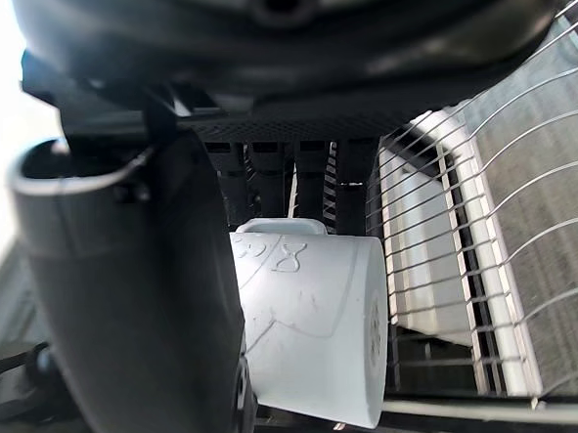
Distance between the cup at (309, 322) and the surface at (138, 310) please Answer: Roughly 2.1 inches in a straight line.
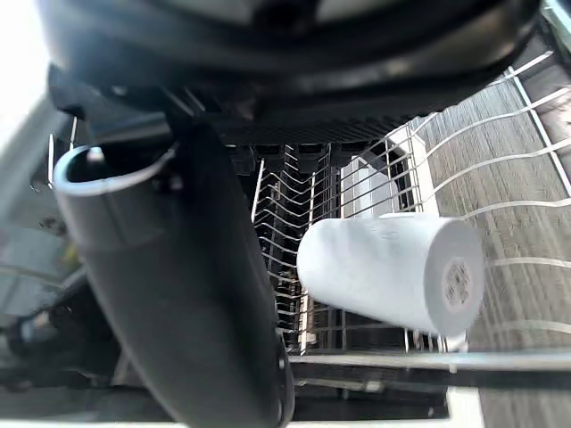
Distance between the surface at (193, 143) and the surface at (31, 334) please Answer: Roughly 8.7 inches in a straight line.
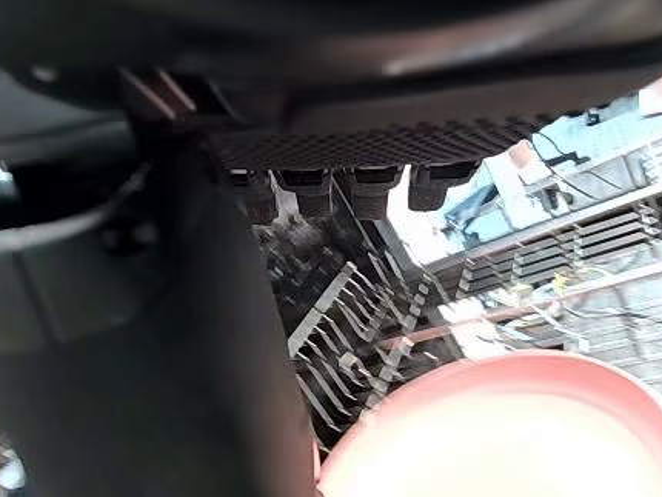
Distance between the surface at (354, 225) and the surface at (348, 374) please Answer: Roughly 7.8 inches in a straight line.
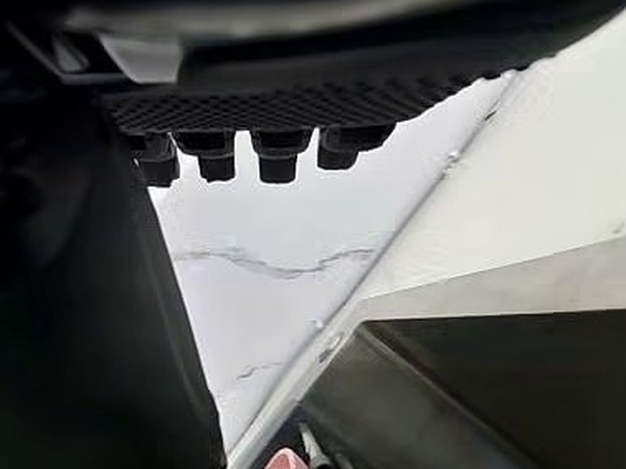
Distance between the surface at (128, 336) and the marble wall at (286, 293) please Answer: Roughly 17.7 inches in a straight line.
